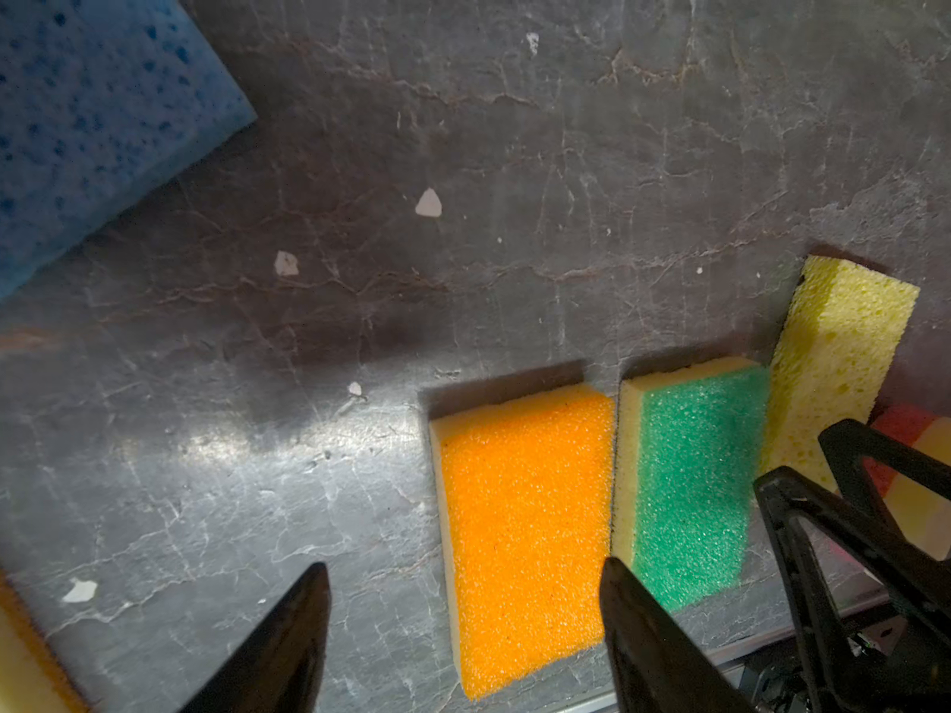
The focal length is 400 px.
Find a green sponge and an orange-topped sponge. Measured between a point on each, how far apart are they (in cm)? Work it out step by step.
Green sponge: at (693, 412), depth ≈ 17.2 cm
Orange-topped sponge: at (523, 456), depth ≈ 14.6 cm
Difference across the image ≈ 7.7 cm
Depth difference = 17.2 − 14.6 = 2.6 cm
Total distance = √(difference across the image² + depth difference²) = √(7.7² + 2.6²) = 8.1 cm
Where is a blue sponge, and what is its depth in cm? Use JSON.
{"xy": [63, 102], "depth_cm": 8.6}
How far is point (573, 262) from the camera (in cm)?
15.6
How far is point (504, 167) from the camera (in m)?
0.137
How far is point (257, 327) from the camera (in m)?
0.124
